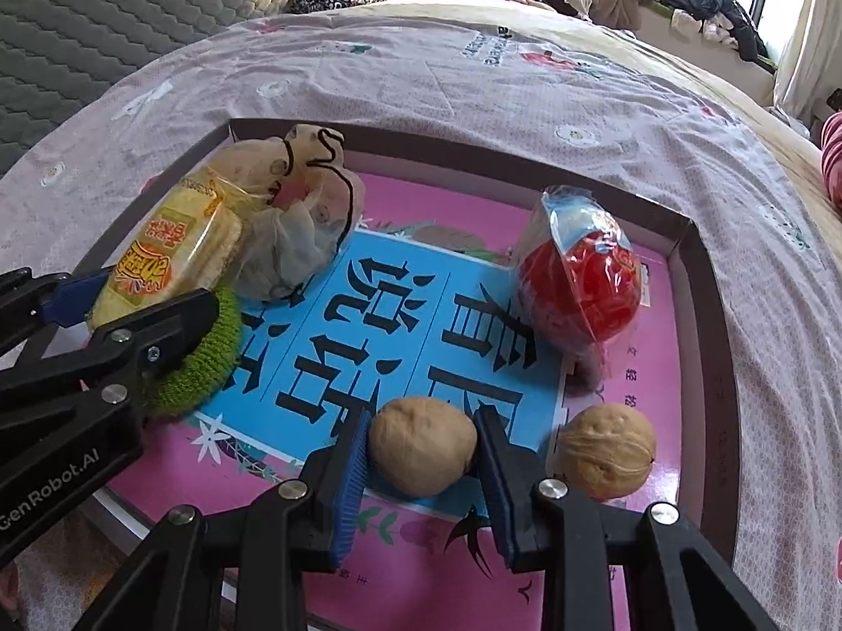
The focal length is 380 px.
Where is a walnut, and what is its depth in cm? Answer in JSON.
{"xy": [419, 453], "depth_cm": 9.8}
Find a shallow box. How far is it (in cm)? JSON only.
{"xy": [698, 272], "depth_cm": 15.8}
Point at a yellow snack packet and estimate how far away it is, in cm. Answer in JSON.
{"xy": [175, 253], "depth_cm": 11.6}
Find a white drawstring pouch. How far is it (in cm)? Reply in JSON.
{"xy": [299, 222], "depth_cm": 15.1}
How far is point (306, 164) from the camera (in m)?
0.16
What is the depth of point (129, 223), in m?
0.16
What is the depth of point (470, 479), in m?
0.12
